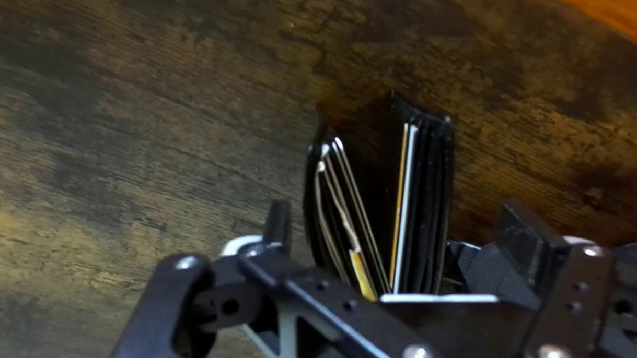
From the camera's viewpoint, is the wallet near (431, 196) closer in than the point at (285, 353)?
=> No
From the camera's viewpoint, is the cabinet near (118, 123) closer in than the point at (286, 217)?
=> No
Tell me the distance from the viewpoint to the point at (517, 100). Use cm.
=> 22.3 centimetres
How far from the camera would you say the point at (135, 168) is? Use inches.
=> 9.0 inches
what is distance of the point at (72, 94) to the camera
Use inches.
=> 8.4 inches
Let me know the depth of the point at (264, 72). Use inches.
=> 8.4 inches
